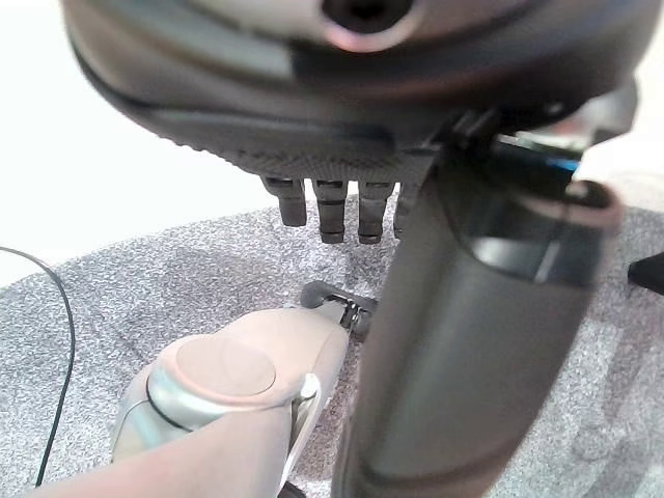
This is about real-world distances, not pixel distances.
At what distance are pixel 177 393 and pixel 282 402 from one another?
0.059m

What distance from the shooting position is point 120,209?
0.502 meters

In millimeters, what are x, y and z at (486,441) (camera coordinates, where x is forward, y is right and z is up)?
(73, 32, -42)

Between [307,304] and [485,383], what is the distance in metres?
0.452

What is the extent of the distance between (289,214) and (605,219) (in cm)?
16.3

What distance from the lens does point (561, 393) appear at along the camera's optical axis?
53.3 cm

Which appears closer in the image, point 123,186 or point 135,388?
point 135,388

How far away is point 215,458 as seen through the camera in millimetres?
135

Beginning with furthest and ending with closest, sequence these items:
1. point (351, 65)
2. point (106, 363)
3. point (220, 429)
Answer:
point (106, 363), point (220, 429), point (351, 65)

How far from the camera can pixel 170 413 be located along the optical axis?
0.523 feet

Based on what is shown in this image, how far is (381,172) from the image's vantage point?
84 mm

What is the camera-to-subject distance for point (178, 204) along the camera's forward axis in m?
0.507

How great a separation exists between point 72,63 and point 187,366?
0.599 m

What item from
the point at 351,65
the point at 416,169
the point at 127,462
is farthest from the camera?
the point at 127,462

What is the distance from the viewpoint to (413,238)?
0.229 ft

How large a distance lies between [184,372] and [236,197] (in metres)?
0.389

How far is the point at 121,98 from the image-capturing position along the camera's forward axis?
5.6 cm

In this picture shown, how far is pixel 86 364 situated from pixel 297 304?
34.4 centimetres

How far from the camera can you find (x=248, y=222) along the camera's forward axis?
51.3 cm

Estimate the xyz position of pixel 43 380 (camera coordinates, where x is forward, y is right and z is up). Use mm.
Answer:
(495, -481, -191)

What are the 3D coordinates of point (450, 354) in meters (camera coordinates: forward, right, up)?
(0.066, 0.022, -0.020)

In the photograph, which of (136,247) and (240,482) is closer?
(240,482)

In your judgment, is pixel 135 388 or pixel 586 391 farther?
pixel 586 391
